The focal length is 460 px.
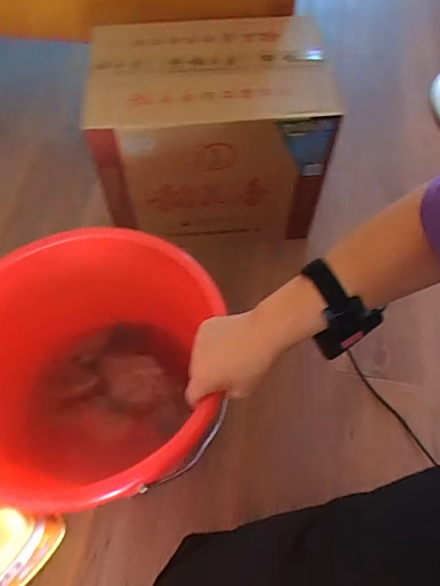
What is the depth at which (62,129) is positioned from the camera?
0.97 m

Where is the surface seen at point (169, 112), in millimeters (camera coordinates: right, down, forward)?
(-74, -263, 658)

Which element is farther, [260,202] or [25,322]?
[260,202]

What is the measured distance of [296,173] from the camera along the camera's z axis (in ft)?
2.53

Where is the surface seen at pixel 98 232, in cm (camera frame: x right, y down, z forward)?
(-14.9, -7.4, 55.9)

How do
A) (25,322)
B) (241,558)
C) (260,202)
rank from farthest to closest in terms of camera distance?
(260,202), (25,322), (241,558)

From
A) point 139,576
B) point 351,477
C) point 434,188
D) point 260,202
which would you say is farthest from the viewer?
point 260,202

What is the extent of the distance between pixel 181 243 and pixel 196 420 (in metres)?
0.47

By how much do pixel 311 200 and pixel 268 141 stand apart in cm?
21.5

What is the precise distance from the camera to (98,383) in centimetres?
66.9

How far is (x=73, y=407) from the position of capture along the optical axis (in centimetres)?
65.5

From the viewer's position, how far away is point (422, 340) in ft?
2.61

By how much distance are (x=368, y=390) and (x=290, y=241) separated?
0.31 meters

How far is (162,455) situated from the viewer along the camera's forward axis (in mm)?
444

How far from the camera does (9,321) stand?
0.54 m

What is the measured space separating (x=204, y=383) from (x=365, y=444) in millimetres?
391

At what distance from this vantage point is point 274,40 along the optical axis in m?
0.75

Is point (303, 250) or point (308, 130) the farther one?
point (303, 250)

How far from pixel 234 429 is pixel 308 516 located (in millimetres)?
223

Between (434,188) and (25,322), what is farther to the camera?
(25,322)

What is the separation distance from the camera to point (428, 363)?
0.79 meters

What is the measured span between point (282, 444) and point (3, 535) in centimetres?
38.2

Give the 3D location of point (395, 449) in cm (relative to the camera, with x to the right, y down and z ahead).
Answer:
(27.4, 24.4, 73.9)
